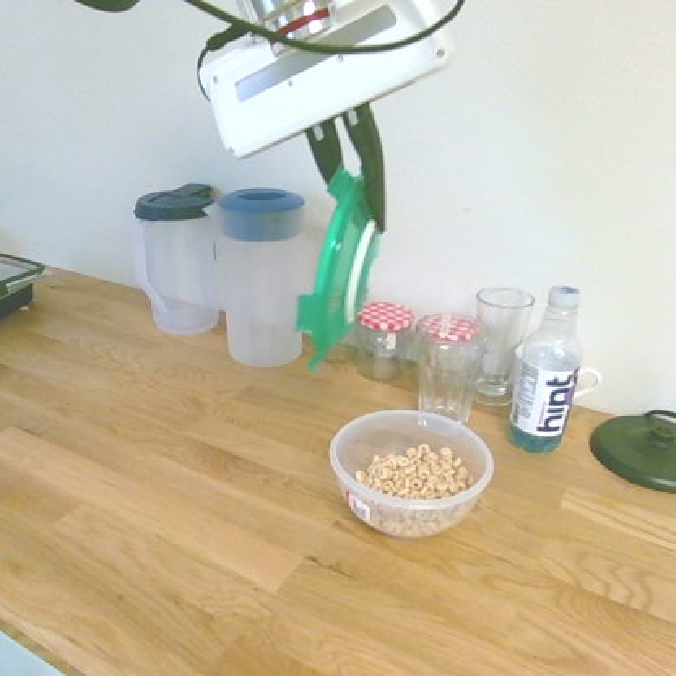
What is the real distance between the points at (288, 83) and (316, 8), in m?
0.056
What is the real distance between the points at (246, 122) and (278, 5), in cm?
9.4
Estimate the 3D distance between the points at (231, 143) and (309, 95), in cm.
8.1
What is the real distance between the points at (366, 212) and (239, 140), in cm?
12.2
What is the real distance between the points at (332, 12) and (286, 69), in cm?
5.4
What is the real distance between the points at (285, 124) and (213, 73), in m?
0.073
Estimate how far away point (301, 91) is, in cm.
49.8
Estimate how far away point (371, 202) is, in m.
0.521
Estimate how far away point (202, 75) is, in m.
0.537
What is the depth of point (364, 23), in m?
0.463
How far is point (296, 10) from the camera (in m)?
0.463
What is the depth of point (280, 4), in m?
0.453
